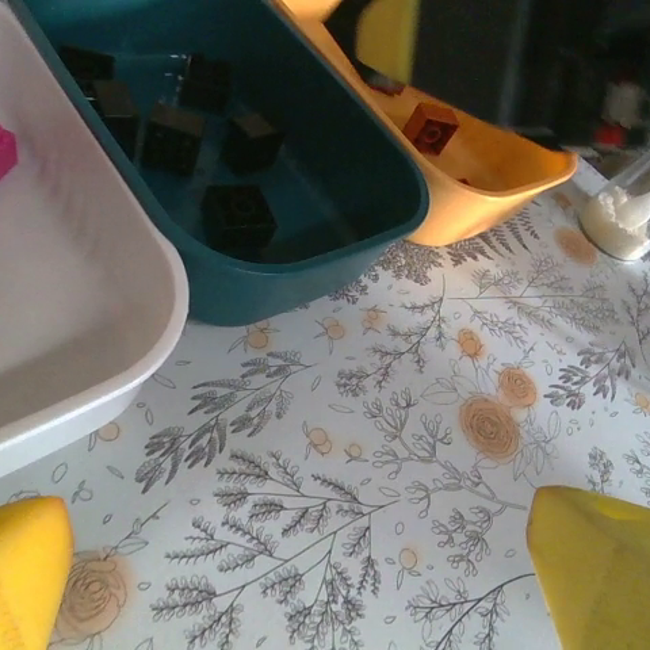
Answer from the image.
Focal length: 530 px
### In the approach direction, what's the distance between the fingertips and the white tray at pixel column 27, row 312?
(a) 25 cm
(b) 15 cm
(c) 10 cm
(b)

### What left-right shift would put the TCP in line with the white tray at pixel column 27, row 312?
(a) right by 12 cm
(b) left by 12 cm
(b)

